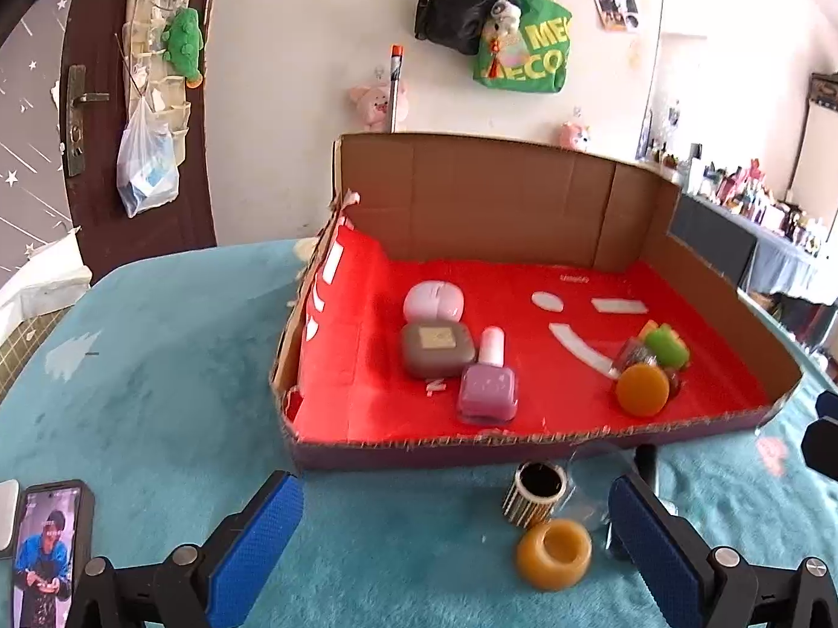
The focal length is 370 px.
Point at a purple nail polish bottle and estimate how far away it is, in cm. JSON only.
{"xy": [488, 389], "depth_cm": 22.0}
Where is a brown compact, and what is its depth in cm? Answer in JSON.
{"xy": [438, 351], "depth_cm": 24.3}
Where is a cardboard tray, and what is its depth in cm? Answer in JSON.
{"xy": [444, 206], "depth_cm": 34.9}
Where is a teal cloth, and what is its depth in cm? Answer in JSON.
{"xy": [394, 620], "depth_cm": 13.4}
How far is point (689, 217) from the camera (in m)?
1.182
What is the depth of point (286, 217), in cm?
126.8
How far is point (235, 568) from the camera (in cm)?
6.5
